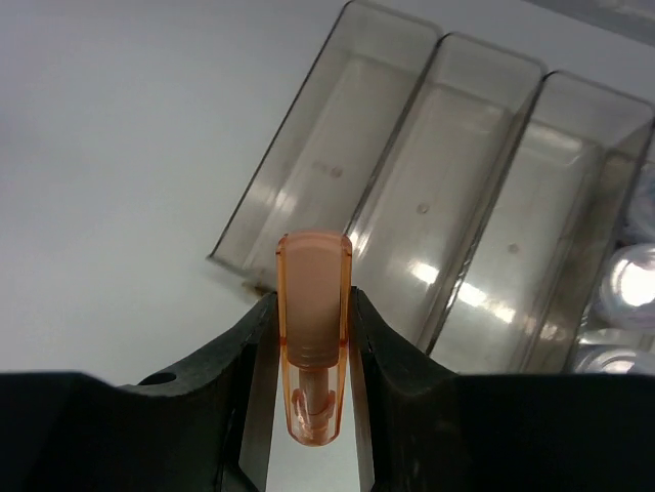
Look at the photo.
The estimated depth of the surface at (92,100) from the camera is 0.374 m.
From the camera, the surface at (77,120) is more distant than the surface at (588,275) by 0.103 m.
The distance from the camera to the surface at (538,124) is 0.330 m.
The surface at (391,175) has a depth from the camera of 0.336 m.
